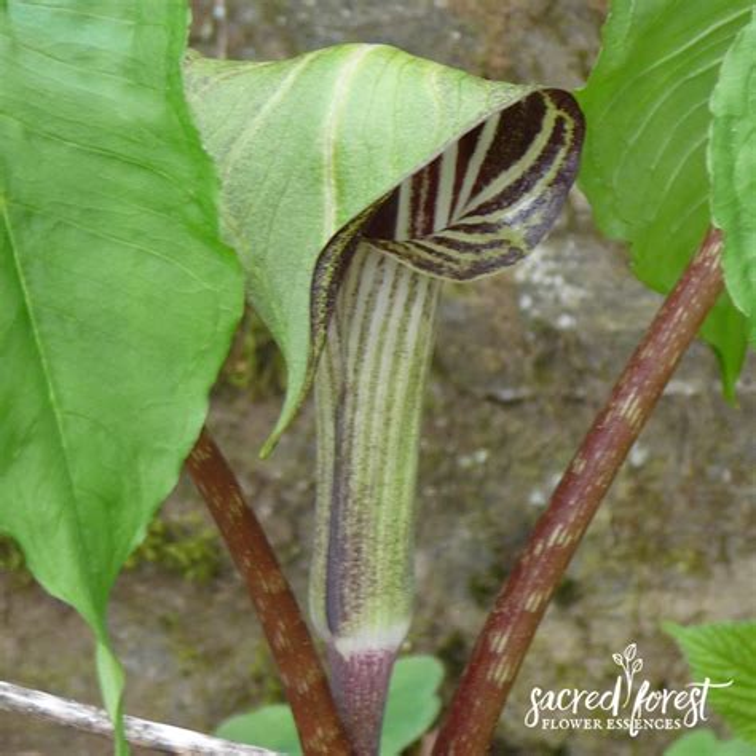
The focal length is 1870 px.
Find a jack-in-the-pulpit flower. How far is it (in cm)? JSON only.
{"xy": [375, 284], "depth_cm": 23.9}
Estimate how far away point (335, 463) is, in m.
0.242
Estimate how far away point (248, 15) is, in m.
0.357
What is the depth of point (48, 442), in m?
0.199
